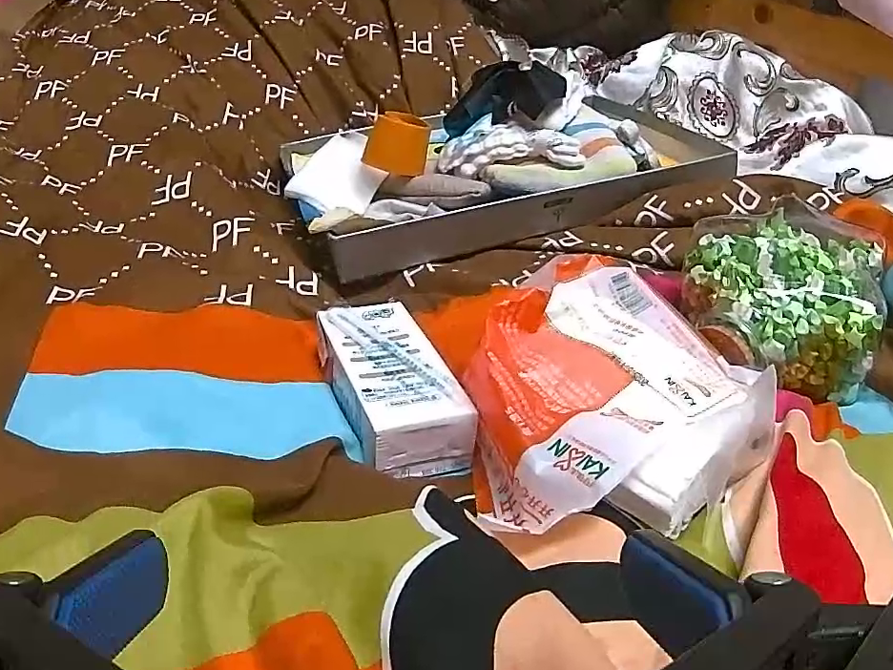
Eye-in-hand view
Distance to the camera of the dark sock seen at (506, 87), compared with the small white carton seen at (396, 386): farther.
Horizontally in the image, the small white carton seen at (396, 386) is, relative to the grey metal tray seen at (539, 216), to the left.
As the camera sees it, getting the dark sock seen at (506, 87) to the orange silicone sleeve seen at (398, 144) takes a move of 9 cm to the left, 5 cm down and 1 cm back.
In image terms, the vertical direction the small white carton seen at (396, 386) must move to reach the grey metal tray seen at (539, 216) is up.
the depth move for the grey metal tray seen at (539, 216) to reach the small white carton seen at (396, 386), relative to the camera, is closer
